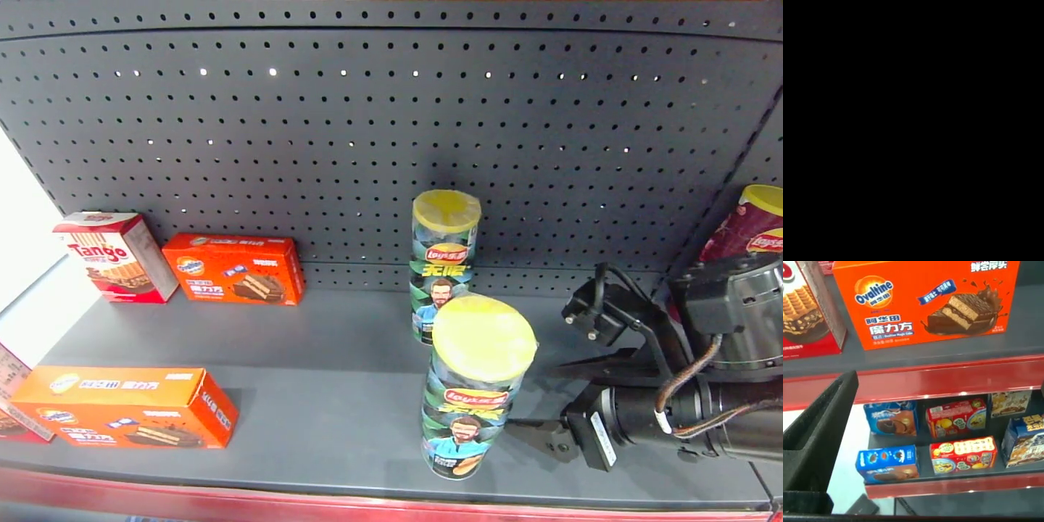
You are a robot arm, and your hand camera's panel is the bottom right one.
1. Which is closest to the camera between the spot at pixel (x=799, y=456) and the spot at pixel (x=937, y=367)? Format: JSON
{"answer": "spot at pixel (x=799, y=456)"}
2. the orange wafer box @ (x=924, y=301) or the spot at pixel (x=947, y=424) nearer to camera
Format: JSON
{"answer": "orange wafer box @ (x=924, y=301)"}
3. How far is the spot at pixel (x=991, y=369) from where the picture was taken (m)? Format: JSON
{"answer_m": 0.215}
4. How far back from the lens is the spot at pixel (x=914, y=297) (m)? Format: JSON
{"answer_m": 0.208}
